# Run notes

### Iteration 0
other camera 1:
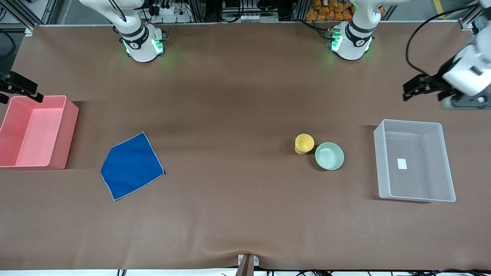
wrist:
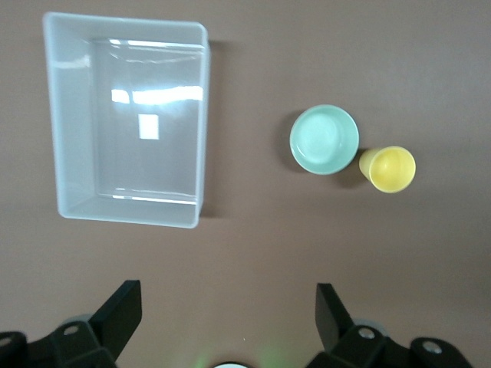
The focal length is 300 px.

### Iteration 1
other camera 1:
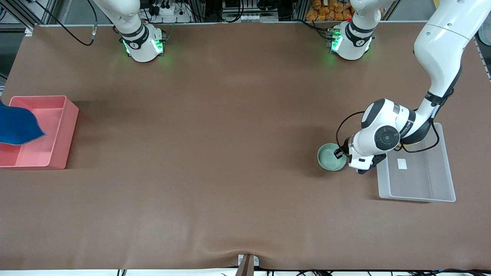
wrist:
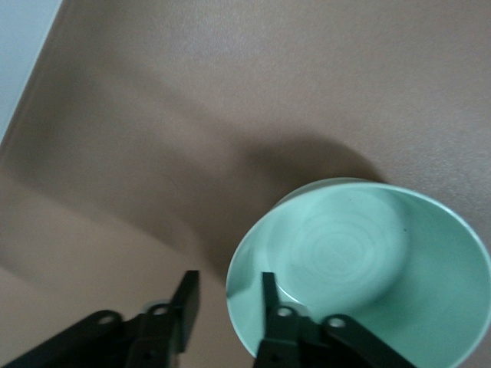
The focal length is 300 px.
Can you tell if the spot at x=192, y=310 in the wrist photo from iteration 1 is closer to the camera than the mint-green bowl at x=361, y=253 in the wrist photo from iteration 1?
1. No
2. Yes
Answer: 2.
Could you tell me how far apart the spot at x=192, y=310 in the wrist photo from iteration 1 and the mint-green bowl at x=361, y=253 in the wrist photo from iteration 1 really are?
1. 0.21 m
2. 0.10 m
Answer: 2.
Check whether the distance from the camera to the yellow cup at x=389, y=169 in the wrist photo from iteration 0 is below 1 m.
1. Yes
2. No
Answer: 1.
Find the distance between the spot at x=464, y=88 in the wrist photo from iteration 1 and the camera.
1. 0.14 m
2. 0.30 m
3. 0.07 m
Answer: 1.
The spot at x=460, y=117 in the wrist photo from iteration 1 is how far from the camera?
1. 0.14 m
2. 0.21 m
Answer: 1.
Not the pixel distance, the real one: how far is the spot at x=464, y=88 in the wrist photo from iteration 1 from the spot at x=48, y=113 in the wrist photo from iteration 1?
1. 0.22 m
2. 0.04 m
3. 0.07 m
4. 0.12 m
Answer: 1.
